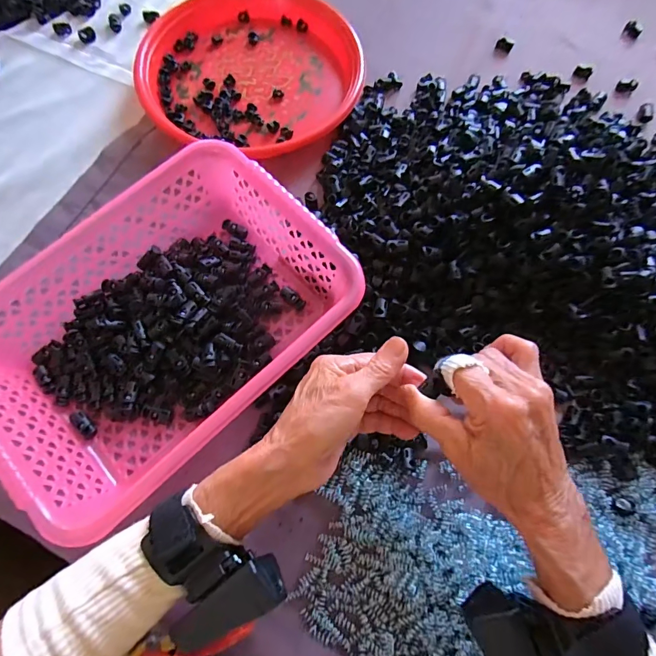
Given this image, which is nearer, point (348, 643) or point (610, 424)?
point (348, 643)

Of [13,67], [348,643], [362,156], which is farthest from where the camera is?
[13,67]

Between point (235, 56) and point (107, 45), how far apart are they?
0.566 feet

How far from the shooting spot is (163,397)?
366mm

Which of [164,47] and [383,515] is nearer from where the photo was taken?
[383,515]

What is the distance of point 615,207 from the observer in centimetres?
38.5

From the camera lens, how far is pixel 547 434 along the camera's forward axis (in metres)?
0.241

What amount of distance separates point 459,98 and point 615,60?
0.209 metres

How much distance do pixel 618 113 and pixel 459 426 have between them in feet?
1.500

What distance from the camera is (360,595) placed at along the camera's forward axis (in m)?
0.325

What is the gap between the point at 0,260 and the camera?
16.41 inches

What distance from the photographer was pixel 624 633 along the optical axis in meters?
0.231

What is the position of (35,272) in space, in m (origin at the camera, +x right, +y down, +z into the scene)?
(-0.251, -0.047, 0.336)

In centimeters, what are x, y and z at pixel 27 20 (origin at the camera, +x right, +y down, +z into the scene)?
(-39.4, -40.1, 51.7)

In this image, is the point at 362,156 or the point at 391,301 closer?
the point at 391,301

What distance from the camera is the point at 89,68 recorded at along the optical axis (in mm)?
503

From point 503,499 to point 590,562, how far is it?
0.062m

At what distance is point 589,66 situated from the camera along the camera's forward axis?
0.503 meters

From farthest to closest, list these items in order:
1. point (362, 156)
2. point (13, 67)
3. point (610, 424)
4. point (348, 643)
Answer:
point (13, 67)
point (362, 156)
point (610, 424)
point (348, 643)

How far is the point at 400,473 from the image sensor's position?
0.355m

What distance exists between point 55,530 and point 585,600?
1.098ft

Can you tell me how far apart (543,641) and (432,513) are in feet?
0.364

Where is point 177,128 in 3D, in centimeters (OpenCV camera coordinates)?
(-17.0, -22.4, 45.1)
